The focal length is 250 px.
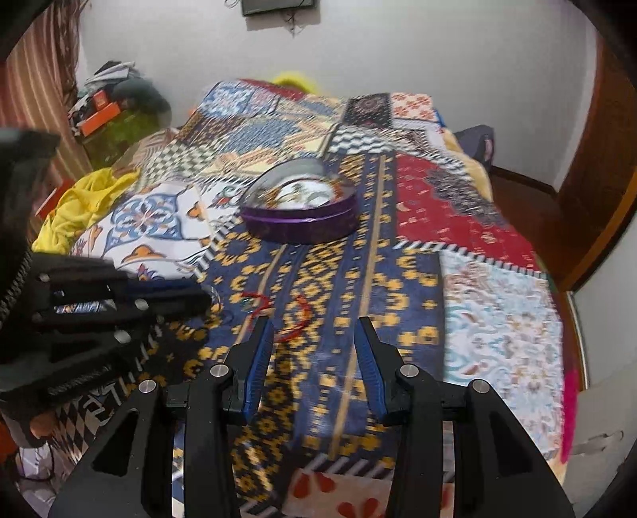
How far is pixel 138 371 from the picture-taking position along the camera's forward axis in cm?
12.6

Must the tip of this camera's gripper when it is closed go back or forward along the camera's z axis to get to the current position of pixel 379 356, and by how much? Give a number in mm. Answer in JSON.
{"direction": "back", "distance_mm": 44}

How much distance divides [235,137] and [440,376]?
1.392 ft

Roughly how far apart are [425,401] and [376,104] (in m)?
0.749

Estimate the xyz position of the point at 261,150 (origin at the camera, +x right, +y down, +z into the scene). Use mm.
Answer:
(-69, -161, 319)

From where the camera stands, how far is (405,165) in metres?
0.262

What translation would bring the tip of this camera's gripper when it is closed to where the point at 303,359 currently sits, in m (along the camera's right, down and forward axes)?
(-0.005, 0.018, 0.004)

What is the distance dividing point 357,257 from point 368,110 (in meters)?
0.618

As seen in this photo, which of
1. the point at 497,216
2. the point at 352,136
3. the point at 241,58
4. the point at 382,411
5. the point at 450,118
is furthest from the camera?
the point at 450,118

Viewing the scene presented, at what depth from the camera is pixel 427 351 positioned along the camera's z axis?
120 mm

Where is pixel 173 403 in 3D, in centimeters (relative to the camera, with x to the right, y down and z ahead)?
(-4.6, 4.7, 6.3)

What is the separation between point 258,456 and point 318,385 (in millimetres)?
51

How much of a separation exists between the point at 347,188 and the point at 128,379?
22.4 centimetres

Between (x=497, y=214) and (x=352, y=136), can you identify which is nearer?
(x=497, y=214)

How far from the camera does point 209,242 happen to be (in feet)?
0.701

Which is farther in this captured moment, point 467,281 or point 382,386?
point 467,281

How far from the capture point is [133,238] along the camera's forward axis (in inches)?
7.69

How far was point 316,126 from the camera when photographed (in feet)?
1.150

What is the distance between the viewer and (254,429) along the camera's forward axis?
4.11 inches

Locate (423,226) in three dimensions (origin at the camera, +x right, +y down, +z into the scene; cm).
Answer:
(9.5, -3.2, 19.2)

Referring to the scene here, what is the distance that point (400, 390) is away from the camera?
0.225 ft

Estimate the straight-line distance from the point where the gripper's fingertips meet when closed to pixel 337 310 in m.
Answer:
0.026

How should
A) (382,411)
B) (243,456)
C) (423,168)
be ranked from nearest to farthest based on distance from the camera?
(382,411)
(243,456)
(423,168)

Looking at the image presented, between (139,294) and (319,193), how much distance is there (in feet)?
0.544

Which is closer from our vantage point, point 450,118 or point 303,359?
point 303,359

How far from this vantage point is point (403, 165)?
0.263 m

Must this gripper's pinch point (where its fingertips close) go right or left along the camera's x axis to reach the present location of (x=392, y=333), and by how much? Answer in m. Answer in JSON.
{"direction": "right", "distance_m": 0.046}
